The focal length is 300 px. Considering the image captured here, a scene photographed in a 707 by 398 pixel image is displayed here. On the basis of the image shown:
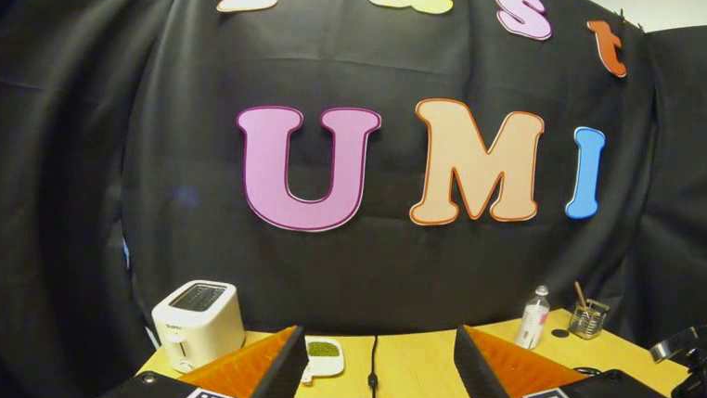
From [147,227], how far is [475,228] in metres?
0.777

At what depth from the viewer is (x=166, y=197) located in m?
0.591

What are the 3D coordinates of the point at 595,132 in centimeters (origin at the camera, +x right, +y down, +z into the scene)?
(68.3, -21.9, 61.7)

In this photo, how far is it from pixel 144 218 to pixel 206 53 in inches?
18.49

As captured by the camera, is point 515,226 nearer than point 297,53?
No

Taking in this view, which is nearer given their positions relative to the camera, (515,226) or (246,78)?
(246,78)

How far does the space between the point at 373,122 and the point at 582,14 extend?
0.897m

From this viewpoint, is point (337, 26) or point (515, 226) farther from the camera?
point (515, 226)

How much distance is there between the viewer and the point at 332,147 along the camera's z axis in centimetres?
59.4

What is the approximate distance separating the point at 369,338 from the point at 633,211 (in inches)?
37.38

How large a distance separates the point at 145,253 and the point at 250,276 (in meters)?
0.292

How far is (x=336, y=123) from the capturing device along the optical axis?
580mm

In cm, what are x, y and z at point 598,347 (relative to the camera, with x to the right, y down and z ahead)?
(58.8, 42.2, 44.6)

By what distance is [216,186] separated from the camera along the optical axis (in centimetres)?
60.4

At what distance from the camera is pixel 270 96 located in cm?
58.2

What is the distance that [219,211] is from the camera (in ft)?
2.004

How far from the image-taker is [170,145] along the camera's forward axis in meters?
0.580

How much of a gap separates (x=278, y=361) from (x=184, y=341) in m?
0.425

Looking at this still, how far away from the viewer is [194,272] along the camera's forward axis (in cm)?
61.9

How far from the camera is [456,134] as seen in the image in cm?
58.1

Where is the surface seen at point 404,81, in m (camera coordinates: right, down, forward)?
(0.103, -0.284, 0.577)
